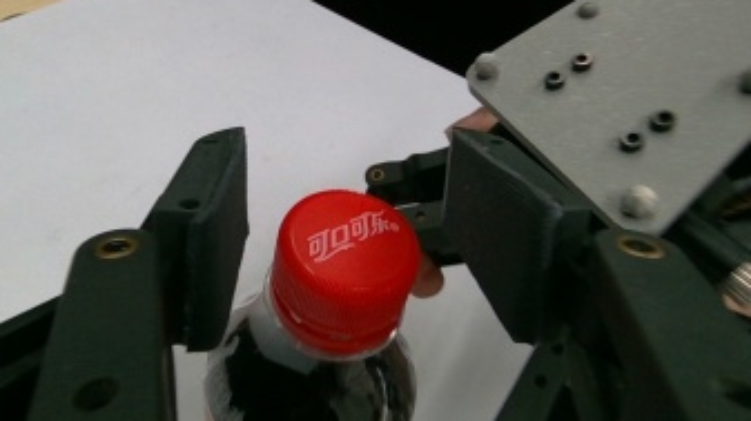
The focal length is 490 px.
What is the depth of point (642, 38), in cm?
12.1
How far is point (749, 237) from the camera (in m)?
0.13
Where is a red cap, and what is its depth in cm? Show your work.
Position in the image: (344, 266)
Opposite edges: (277, 250), (406, 293)
Size in pixels = sqrt((406 - 277)^2 + (293 - 250)^2) = 136 px
Real size ≈ 2.6 cm
Distance = focal length * real size / size in pixels = 490 * 2.6 / 136 = 9.4 cm
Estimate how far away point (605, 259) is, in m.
0.07
